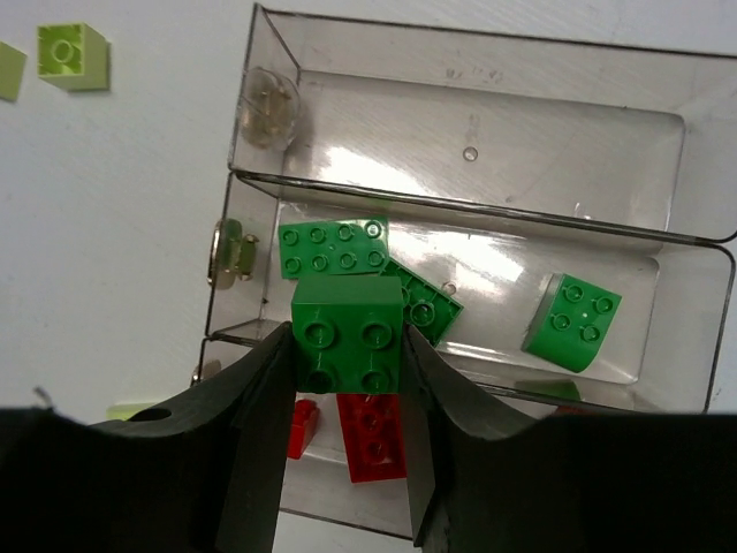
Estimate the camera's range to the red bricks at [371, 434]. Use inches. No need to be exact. 10 inches from the camera.
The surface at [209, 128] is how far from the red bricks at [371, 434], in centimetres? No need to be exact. The distance is about 21 centimetres.
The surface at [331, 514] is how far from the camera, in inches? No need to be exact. 9 inches, roughly.
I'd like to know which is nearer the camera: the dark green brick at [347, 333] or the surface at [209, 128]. It's the dark green brick at [347, 333].
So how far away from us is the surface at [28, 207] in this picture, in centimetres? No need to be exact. 30 centimetres from the camera.
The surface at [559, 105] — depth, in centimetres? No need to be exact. I'd say 25 centimetres.
